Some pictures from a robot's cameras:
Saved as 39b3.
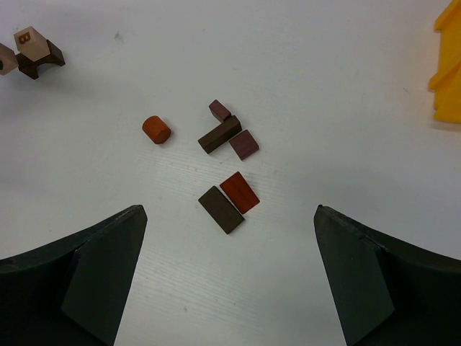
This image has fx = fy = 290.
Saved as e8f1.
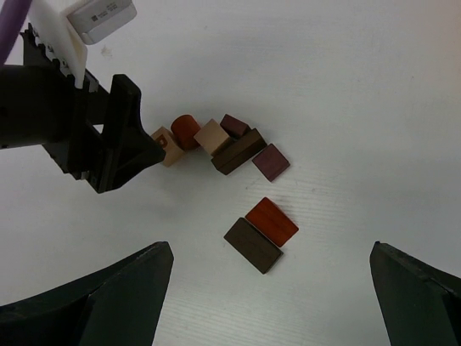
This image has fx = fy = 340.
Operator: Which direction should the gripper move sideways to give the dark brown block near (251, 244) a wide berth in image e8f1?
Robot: right
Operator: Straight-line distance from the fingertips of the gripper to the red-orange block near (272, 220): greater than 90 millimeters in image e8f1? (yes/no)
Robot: yes
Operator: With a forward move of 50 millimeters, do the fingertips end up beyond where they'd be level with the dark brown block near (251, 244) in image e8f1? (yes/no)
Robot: no
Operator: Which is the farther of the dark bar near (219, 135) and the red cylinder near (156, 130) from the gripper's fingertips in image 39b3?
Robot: red cylinder
